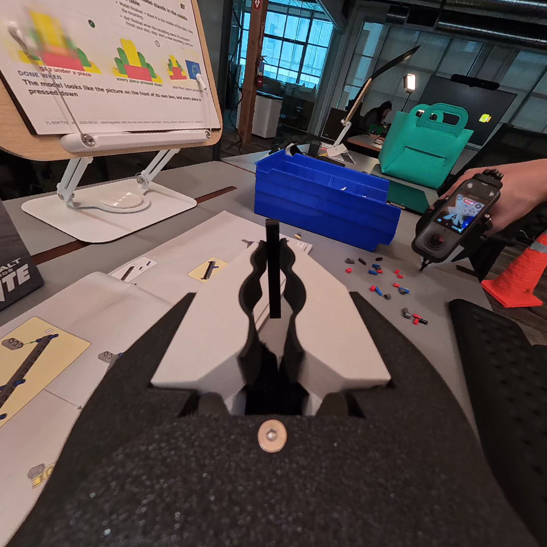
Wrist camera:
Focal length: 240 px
1. What's the distance between pixel <18, 278> and the upright black beam near <273, 270>, in inches? Just the number.
10.3
2. Please report the distance between the lens and the upright black beam near <273, 270>. [inches] Just the number.
5.8
3. Could you check which is nearer to the camera, pixel <75, 103> or pixel <208, 223>?
pixel <75, 103>
4. Distance from camera to pixel <454, 156> minus distance to pixel <73, 205>: what is it, in inches? Just the number.
26.9
5. If I'm looking through this camera, how far away is pixel <18, 278>, in inches? Just the number.
9.1
6. i need the depth for pixel <2, 330>
[inches] Just the number.
8.2
